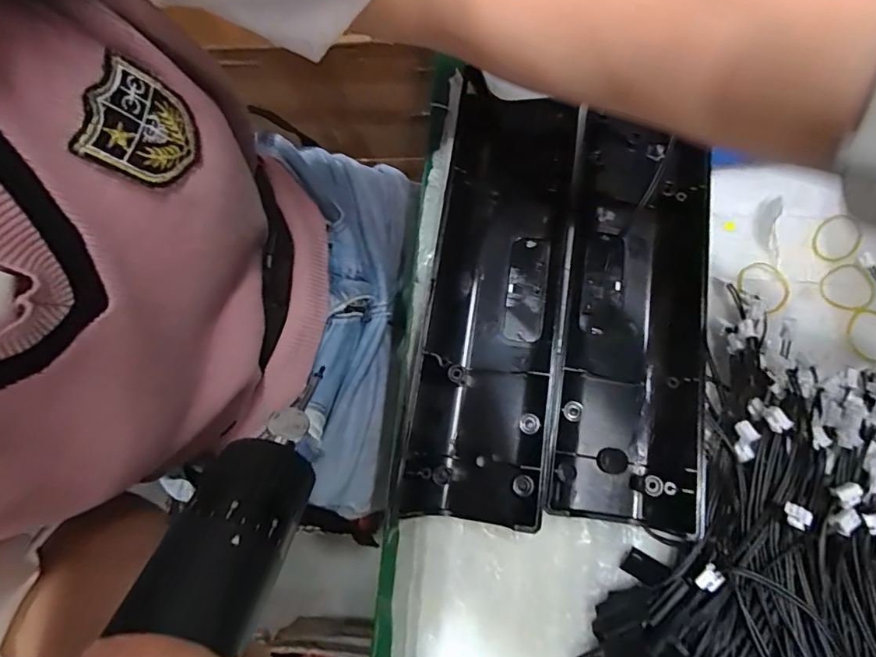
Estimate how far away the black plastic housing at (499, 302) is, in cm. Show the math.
Endpoints: (511, 102), (467, 518)
True span ≈ 23.0 cm
Span in pixels = √((511 - 467)² + (518 - 102)²) = 418 px
Focal length ≈ 500 px
Distance from the camera = focal length × true span / span in pixels = 500 × 23.0 / 418 = 27.5 cm
